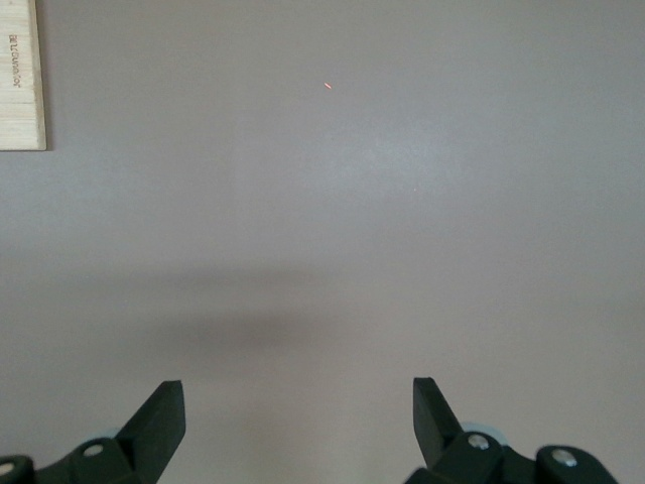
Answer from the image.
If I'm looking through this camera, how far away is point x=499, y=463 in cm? ~9.8 cm
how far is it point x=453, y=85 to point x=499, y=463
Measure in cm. ~55.7 cm
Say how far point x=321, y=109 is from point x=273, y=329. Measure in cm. ~33.3 cm
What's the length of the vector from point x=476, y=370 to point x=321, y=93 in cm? ~47.6 cm
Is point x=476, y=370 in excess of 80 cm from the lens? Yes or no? No
